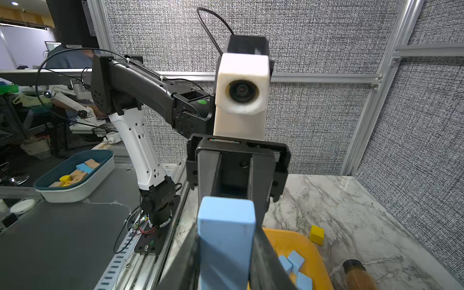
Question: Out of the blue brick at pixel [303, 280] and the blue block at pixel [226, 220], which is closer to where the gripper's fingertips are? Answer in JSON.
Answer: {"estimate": "blue block"}

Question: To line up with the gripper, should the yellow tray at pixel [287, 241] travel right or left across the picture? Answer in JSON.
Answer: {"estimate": "left"}

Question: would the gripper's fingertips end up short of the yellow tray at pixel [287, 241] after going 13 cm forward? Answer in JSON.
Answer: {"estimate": true}

